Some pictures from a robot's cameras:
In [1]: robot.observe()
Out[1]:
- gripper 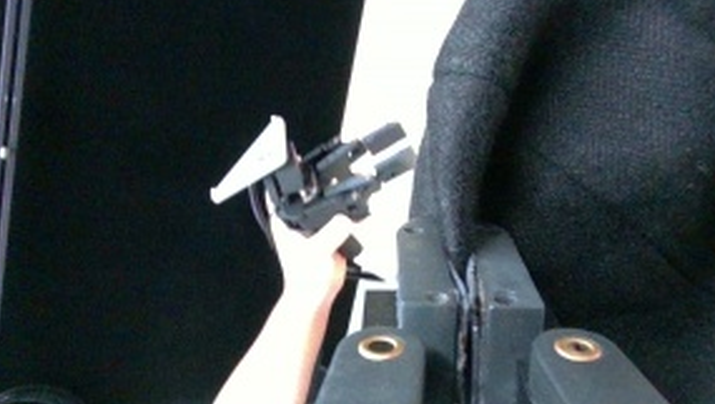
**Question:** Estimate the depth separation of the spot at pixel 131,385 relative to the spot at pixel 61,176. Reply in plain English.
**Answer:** Just about 0.19 meters.

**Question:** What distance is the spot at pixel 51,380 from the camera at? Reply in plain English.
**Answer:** Roughly 1.31 meters.

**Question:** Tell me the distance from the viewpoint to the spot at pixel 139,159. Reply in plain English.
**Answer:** Looks like 1.25 meters.

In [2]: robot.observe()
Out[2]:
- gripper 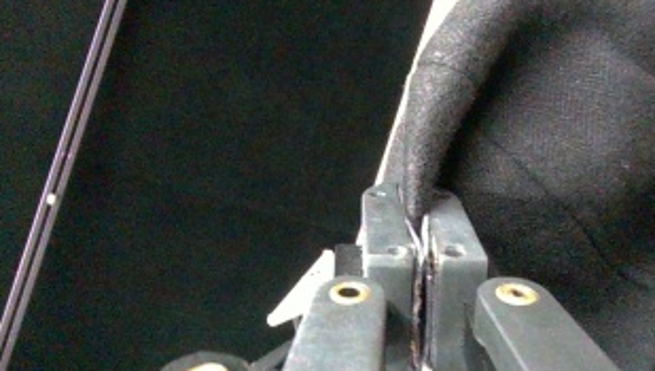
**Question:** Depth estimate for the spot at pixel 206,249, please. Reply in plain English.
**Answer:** Approximately 1.30 meters.

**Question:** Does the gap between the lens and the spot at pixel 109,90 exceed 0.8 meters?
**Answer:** yes

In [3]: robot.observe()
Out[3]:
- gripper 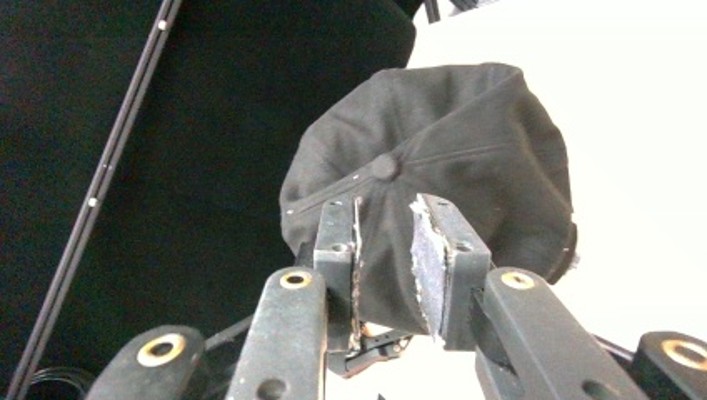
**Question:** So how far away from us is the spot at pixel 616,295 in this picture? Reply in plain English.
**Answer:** 0.33 meters, roughly.

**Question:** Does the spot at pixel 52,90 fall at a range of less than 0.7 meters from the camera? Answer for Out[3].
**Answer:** no

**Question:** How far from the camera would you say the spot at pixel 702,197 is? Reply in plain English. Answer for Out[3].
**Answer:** About 0.30 meters.

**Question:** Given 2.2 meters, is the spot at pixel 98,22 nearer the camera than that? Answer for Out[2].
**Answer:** yes

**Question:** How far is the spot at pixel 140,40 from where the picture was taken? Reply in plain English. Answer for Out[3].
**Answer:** About 0.97 meters.

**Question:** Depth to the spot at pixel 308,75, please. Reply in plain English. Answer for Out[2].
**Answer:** Looks like 1.29 meters.

